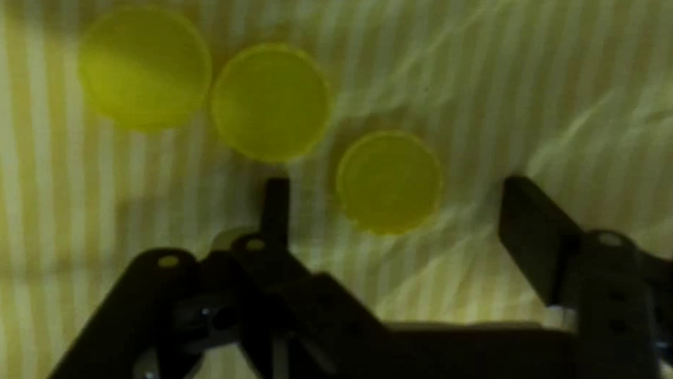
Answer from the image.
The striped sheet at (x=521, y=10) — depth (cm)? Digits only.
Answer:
14.7
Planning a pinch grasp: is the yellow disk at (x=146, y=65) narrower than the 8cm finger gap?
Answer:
Yes
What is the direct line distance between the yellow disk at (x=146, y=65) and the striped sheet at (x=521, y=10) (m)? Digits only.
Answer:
0.102
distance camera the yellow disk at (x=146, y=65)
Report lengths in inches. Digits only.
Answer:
5.2
